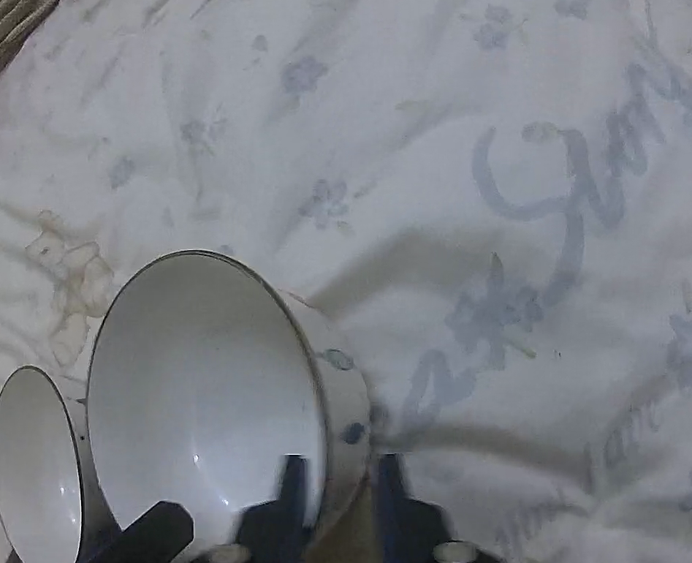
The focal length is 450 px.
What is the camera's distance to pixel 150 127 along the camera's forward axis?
0.250 m

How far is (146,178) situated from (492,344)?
0.678 feet

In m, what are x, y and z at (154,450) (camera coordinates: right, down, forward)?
(-0.078, 0.065, 0.160)

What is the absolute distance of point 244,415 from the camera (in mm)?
162

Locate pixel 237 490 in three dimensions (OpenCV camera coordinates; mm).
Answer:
(-43, 80, 157)

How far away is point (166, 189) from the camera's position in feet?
0.745

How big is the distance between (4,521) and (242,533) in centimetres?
21.1

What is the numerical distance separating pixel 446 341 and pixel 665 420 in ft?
0.246

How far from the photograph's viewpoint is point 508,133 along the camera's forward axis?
0.151 m

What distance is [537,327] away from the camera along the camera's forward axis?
4.98 inches

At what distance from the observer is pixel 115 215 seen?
0.243m

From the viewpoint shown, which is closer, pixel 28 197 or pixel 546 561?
pixel 546 561

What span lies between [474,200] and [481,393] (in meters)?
0.062

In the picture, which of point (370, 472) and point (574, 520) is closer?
point (574, 520)

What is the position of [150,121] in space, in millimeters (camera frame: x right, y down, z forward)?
(-119, -104, 251)

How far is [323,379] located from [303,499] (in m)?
0.031

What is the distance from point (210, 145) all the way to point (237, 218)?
0.052 meters

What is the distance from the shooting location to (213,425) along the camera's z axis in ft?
0.541

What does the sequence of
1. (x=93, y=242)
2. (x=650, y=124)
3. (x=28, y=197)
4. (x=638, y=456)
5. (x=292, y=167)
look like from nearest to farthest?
(x=638, y=456)
(x=650, y=124)
(x=292, y=167)
(x=93, y=242)
(x=28, y=197)

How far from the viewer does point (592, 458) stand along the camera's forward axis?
112 millimetres

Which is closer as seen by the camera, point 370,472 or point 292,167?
point 370,472

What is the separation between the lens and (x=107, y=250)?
0.239 meters

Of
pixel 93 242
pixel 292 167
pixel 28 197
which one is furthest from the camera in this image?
pixel 28 197
